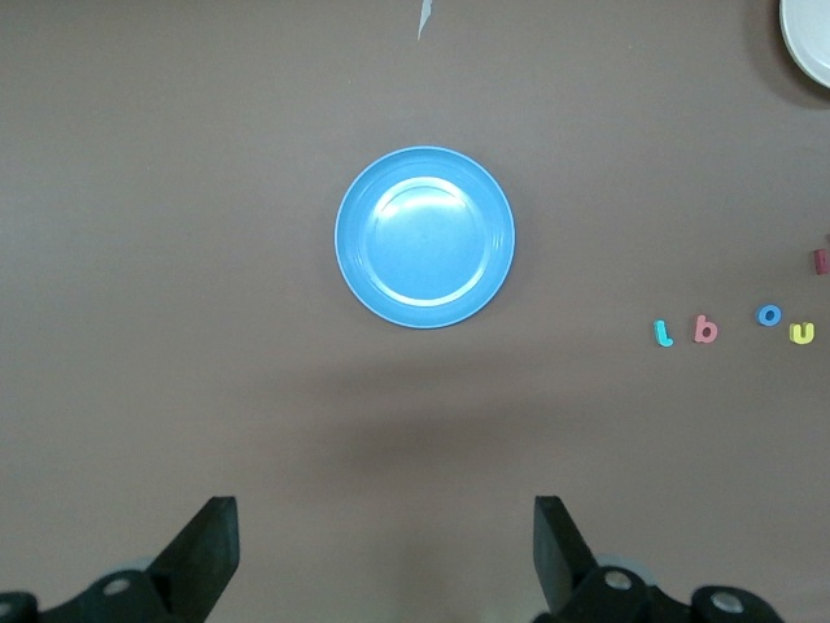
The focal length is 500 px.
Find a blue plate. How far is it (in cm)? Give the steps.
Position in the image: (424, 234)
Edges: (424, 147), (424, 327)
Apparent size = 327 - 147 = 180 px
Physical size ≈ 19.6 cm
Depth = focal length × physical size / apparent size = 500 × 19.6 / 180 = 54.4 cm
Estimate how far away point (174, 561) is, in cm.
11.5
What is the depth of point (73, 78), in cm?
55.0
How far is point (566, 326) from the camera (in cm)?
58.5
